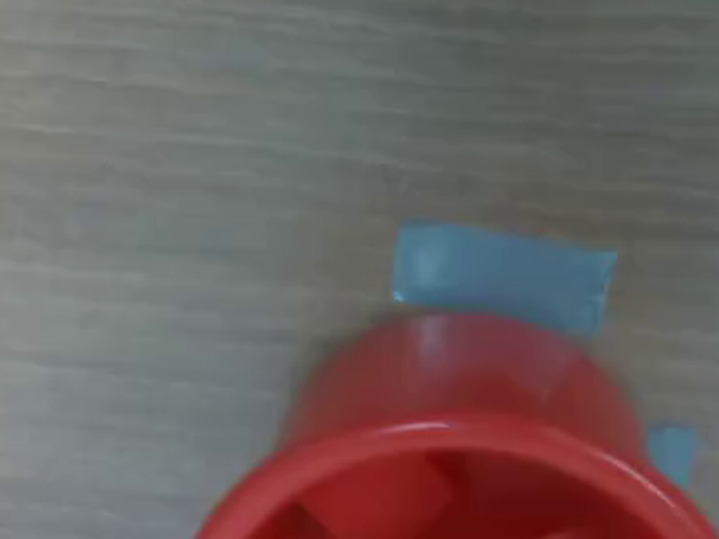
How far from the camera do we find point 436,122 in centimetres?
24.0

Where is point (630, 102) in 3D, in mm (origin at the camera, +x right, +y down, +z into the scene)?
(52, -32, 236)

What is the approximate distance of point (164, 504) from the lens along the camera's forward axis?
0.271 meters

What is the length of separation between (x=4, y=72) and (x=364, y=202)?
0.075 metres

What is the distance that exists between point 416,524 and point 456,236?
5.8 cm

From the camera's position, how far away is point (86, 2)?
23.9 centimetres

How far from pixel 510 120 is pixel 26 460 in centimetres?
12.9

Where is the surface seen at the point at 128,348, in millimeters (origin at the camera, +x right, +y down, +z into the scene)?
(-49, 17, 260)

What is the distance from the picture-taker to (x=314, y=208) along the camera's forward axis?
0.247 meters

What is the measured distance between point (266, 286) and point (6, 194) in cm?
5.6

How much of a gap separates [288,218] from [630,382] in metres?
0.078

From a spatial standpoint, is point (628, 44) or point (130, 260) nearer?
point (628, 44)

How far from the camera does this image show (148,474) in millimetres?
269

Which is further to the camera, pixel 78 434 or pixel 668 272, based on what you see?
pixel 78 434

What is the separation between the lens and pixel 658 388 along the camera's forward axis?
0.829 feet

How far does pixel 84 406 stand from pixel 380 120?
0.090 meters

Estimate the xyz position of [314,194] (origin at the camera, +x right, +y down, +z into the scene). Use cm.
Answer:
(-0.9, -1.5, 24.6)

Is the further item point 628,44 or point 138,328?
point 138,328

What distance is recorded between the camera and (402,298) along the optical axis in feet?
0.824

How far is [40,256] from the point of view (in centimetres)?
25.5

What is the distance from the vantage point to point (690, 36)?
231mm
